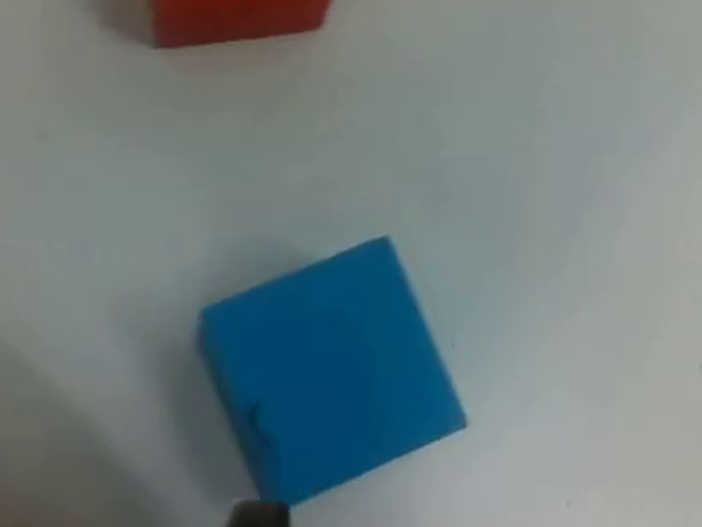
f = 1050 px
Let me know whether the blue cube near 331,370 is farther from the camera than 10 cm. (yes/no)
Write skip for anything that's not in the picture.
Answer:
Yes
